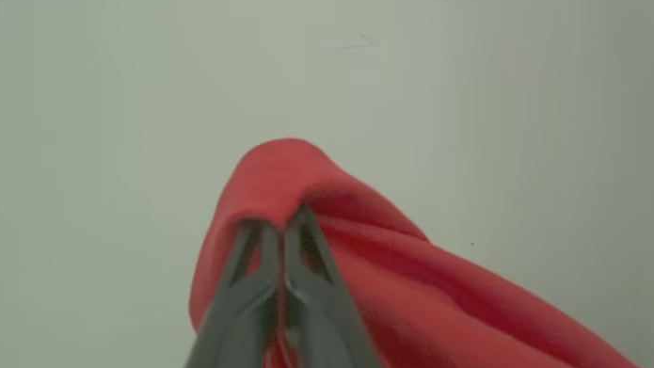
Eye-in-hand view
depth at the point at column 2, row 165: 14.1 in
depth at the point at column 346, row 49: 21.9 in
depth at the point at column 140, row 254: 16.8 in
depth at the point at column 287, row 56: 20.3 in
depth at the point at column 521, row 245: 29.1 in
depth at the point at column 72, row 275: 15.4 in
